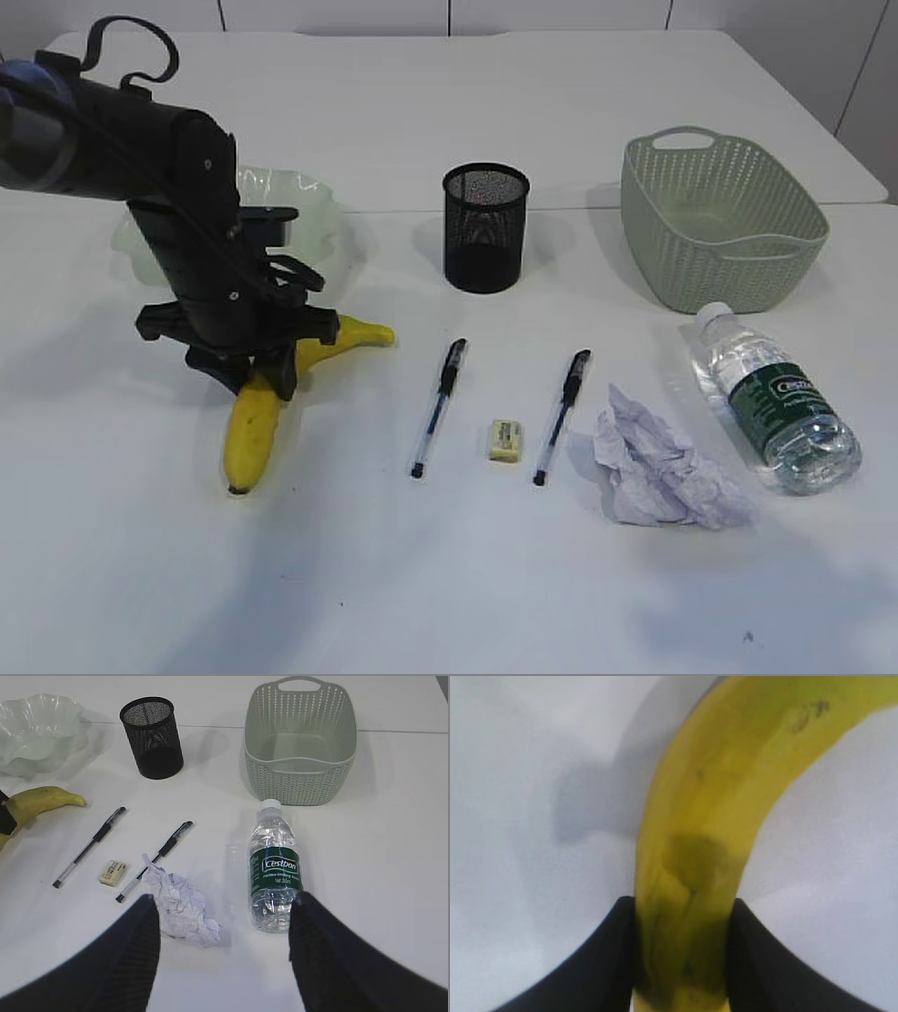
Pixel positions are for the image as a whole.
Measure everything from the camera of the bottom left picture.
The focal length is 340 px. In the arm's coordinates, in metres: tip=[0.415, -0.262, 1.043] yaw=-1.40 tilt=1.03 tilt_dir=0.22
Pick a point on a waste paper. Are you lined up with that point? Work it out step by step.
Waste paper: at (183, 903)
Where the gripper would land if lowered straight down: (239, 1009)
Error right in the picture ≈ -0.055 m
Error up in the picture ≈ 0.096 m
Picture right, in the arm's axes = (cos(yaw), sin(yaw)) = (cos(-1.40), sin(-1.40)) = (0.170, -0.985)
Picture up, in the arm's axes = (-sin(yaw), cos(yaw)) = (0.985, 0.170)
Move = error right × picture right + error up × picture up = -0.055 × (0.170, -0.985) + 0.096 × (0.985, 0.170) = (0.085, 0.070) m
Target = tip + move = (0.415, -0.262) + (0.085, 0.070) = (0.500, -0.192) m
Distance to move = √(0.085² + 0.070²) = 0.110 m
Lined up (within 0.02 m)? 0.110 ≥ 0.02, so no
